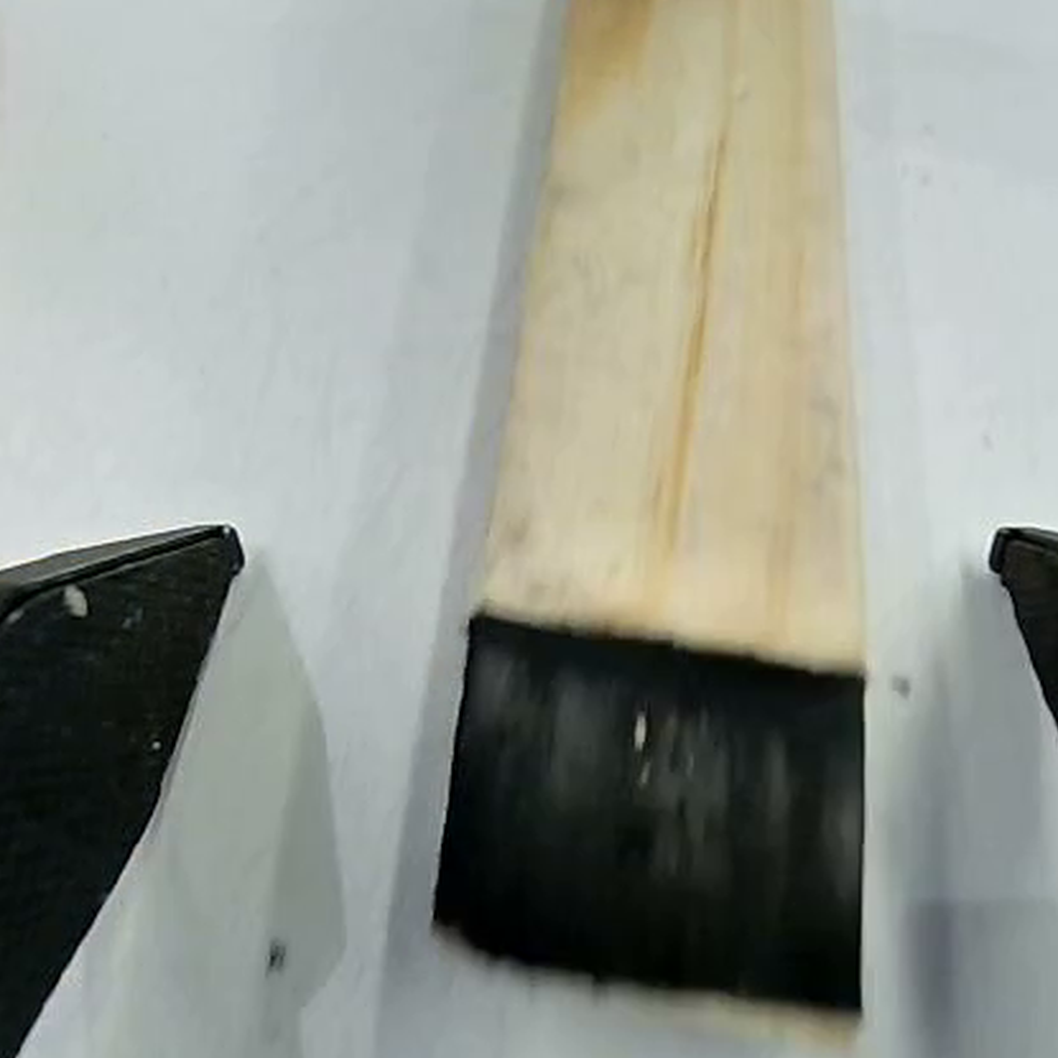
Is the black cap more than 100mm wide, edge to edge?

No

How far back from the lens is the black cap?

78mm.

